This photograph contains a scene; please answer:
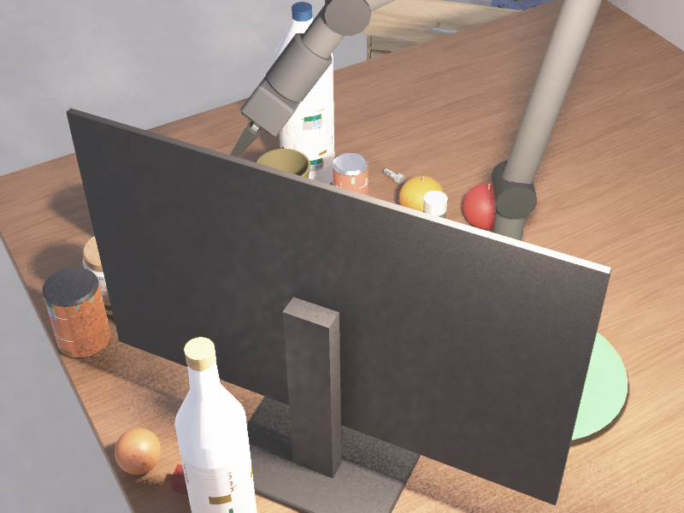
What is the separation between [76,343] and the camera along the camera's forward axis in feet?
4.59

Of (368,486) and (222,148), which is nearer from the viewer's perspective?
(368,486)

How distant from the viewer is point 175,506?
1250mm

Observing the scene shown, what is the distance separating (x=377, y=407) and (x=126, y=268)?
0.34m

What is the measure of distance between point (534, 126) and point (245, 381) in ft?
1.62

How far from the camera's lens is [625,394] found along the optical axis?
1.34m

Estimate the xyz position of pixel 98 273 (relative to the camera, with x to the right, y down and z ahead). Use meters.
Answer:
(-0.336, 0.023, 1.427)

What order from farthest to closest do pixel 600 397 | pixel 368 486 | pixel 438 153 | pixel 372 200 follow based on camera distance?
pixel 438 153
pixel 600 397
pixel 368 486
pixel 372 200

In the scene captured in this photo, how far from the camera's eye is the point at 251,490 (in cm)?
118.8

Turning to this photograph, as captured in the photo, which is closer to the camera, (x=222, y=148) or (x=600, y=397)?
(x=600, y=397)

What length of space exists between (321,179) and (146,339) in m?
0.49

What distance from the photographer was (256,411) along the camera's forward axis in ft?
4.41

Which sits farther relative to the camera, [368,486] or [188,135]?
[188,135]

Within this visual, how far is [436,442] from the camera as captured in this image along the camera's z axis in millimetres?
1171

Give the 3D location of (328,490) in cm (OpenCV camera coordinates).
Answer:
(-1.6, 28.4, 125.4)

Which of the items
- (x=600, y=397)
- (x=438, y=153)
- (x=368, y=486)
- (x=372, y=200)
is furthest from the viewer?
(x=438, y=153)

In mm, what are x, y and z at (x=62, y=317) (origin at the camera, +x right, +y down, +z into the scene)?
(-370, 81, 1367)

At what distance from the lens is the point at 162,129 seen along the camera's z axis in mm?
1814

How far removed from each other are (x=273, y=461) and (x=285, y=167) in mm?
524

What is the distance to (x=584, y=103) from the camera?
1860 mm

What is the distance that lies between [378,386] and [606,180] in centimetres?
72.6

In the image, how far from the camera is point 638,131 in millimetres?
1798

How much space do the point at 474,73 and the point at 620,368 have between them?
0.75 meters
